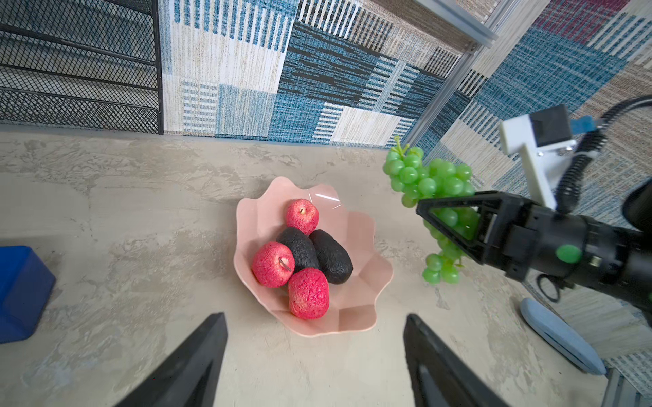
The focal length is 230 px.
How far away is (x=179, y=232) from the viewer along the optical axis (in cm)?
34.2

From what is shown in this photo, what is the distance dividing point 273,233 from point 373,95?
50.5 centimetres

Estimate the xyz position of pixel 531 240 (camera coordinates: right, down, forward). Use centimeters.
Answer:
(18.6, 3.5, 19.5)

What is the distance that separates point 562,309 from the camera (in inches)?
22.17

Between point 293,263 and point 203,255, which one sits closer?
point 293,263

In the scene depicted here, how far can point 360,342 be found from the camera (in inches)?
13.11

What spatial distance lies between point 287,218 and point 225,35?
13.38 inches

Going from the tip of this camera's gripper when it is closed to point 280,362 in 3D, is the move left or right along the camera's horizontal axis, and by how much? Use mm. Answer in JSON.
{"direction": "left", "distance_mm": 41}

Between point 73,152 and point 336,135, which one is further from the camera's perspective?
point 336,135

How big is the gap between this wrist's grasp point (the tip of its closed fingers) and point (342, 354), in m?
0.270

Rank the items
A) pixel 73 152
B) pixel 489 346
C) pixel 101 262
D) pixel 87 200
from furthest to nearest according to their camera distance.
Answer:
1. pixel 489 346
2. pixel 73 152
3. pixel 87 200
4. pixel 101 262

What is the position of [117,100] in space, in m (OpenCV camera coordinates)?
(-0.332, -0.152, 0.385)

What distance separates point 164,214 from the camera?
13.90 inches

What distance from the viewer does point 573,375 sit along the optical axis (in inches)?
17.37

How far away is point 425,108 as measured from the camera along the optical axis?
0.802m

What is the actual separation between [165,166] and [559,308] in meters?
0.946

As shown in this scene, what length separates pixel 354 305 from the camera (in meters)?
0.328

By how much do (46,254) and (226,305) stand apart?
0.212 meters

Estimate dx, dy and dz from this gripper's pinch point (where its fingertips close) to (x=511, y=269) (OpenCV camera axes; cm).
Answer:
(17.9, 1.1, 11.2)

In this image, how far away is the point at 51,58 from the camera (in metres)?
0.340

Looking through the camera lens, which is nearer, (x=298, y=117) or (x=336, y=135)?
(x=298, y=117)

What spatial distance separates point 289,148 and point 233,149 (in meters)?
0.144

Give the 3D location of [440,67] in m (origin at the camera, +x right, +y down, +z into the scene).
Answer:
(0.391, -0.372, 0.701)

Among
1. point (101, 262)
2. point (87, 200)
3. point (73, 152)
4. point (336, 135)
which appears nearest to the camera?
point (101, 262)

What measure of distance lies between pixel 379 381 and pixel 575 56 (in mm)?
765

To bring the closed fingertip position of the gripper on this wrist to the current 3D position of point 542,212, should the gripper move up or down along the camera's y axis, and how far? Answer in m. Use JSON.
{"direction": "up", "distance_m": 0.039}

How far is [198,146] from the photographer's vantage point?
0.478m
